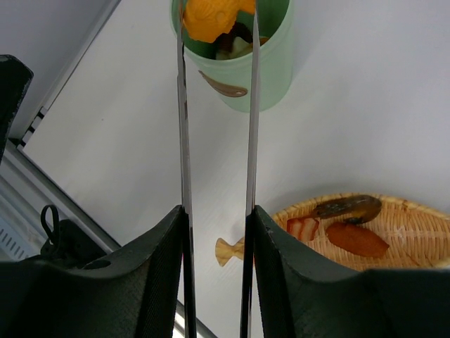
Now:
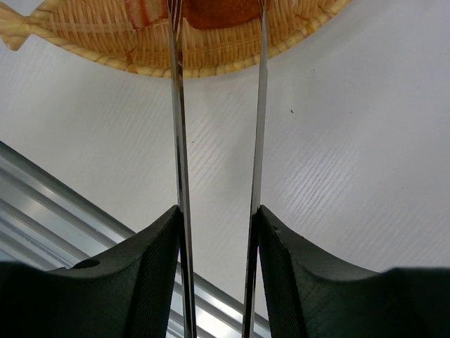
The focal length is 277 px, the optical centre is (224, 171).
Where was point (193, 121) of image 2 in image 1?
hidden
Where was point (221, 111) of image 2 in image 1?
hidden
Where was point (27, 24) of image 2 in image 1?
[235, 254]
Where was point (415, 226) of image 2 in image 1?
out of view
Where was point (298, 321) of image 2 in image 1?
on the gripper
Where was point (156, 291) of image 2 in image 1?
on the gripper
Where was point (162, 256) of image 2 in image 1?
on the gripper
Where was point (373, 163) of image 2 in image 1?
out of view
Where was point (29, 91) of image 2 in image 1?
[205, 270]
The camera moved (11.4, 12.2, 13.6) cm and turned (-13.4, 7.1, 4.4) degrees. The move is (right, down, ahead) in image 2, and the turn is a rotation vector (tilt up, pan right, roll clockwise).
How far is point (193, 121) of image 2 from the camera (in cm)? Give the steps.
Same point in image 1: hidden, so can't triangulate
Estimated depth ≈ 24.2 cm
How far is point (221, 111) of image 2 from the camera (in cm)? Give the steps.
Same point in image 1: hidden, so can't triangulate
Estimated depth ≈ 23.8 cm
